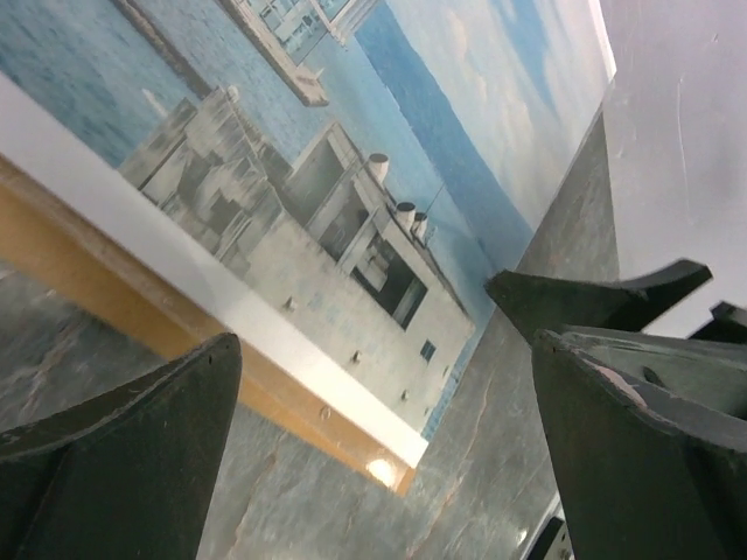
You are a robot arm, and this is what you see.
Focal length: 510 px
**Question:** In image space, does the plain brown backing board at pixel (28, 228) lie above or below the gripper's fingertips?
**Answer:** Above.

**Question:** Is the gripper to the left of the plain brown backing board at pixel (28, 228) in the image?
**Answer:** No.

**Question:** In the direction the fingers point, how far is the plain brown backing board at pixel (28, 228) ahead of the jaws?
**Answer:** 5 millimeters.

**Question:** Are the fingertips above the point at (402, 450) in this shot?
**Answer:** Yes.

